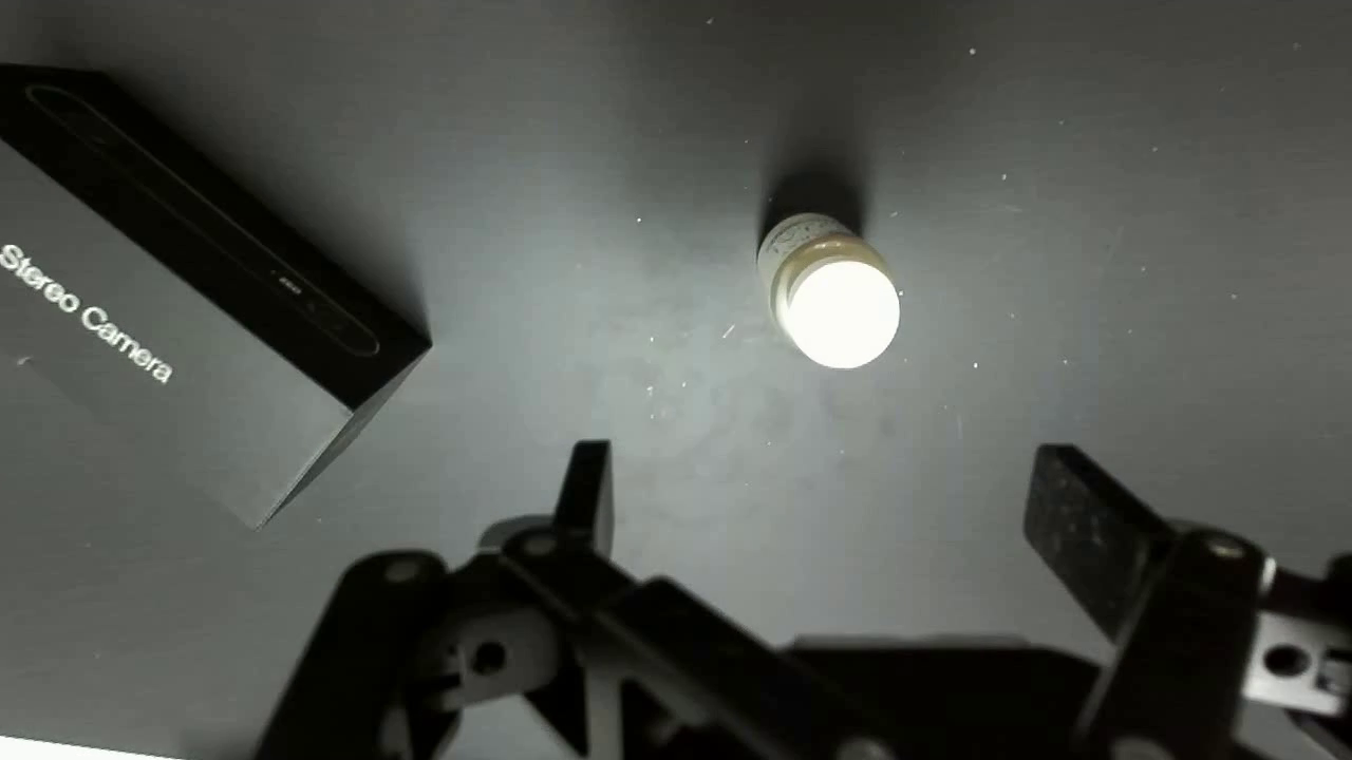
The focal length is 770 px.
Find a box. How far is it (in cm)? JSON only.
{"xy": [181, 312], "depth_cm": 30.2}
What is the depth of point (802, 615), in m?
0.460
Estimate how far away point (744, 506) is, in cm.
43.6
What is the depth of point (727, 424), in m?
0.420
